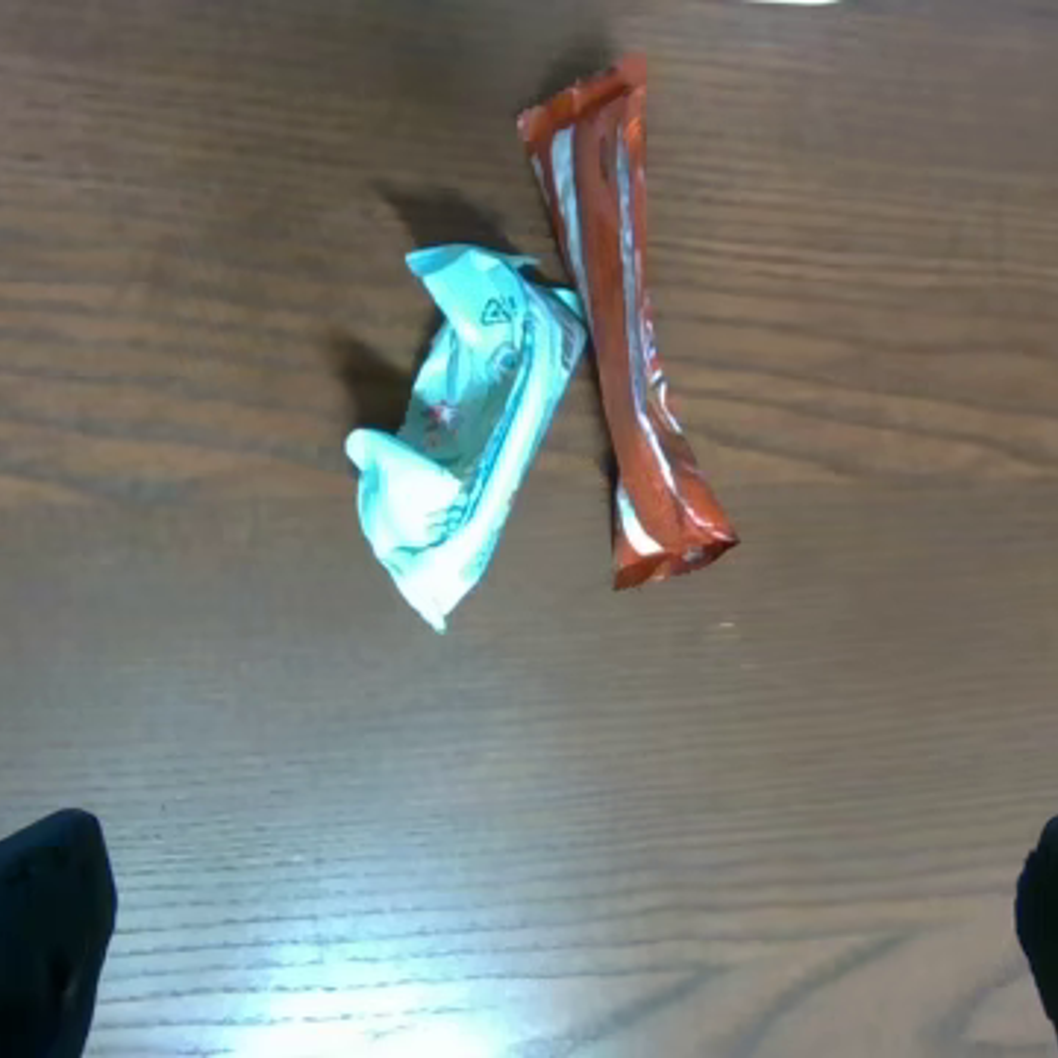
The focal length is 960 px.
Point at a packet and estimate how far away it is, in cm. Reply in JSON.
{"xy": [583, 130], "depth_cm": 31.6}
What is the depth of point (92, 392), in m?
0.302
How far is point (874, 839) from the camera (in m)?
0.375
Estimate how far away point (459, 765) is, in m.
0.332
